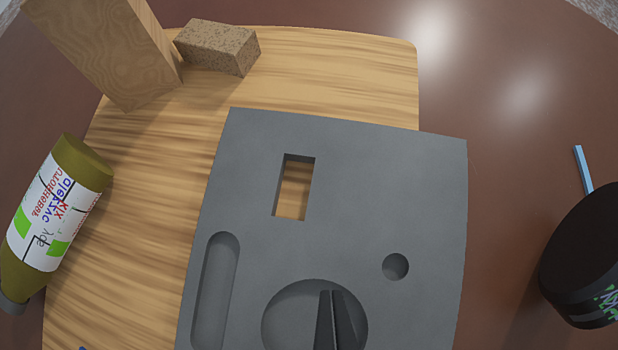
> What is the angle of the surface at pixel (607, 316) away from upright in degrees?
28 deg.
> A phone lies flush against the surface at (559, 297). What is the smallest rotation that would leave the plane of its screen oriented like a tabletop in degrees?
88 deg.
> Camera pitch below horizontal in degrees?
71 deg.
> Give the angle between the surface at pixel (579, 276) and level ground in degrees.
90 deg.
